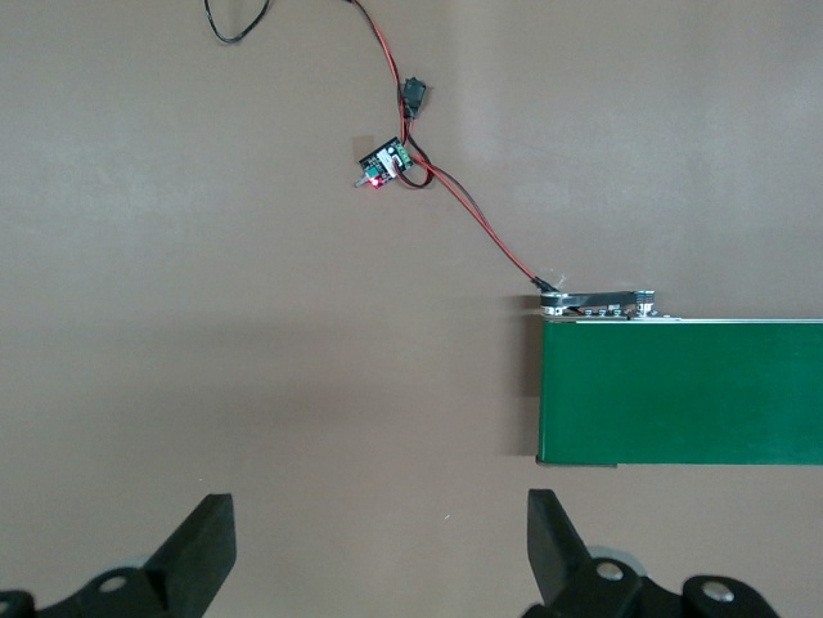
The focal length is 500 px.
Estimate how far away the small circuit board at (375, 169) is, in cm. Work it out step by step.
Real span ≈ 6.2 cm
Edges: (358, 181), (406, 149)
Span in the image = √((406 − 358)² + (181 − 149)²) = 58 px
Distance = focal length × real span / span in the image = 500 × 6.2 / 58 = 53.4 cm
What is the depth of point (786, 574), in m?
0.594
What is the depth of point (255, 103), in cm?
53.9
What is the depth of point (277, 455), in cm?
59.7
